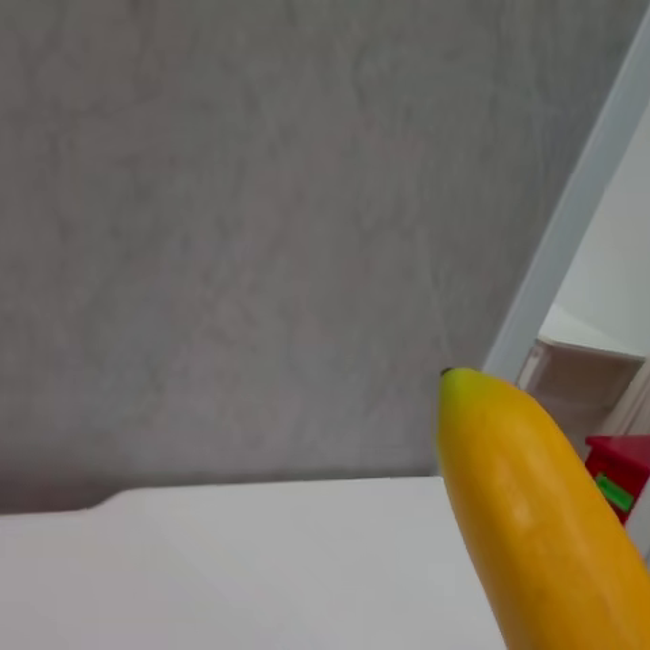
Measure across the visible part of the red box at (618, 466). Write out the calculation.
Physical size ≈ 11.7 cm
Edge pixels: (591, 452), (645, 481)
Size in the image = √((645 − 591)² + (481 − 452)²) = 61 px
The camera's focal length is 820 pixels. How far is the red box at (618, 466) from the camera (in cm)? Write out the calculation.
Distance from the camera = focal length × physical size ÷ size in the image = 820 × 11.7 ÷ 61 = 157.3 cm
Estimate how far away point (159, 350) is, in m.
0.58
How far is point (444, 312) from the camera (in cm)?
77.6
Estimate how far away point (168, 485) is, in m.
0.65
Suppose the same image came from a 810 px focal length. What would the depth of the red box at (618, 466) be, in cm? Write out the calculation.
Distance from the camera = focal length × physical size ÷ size in the image = 810 × 11.7 ÷ 61 = 155.4 cm
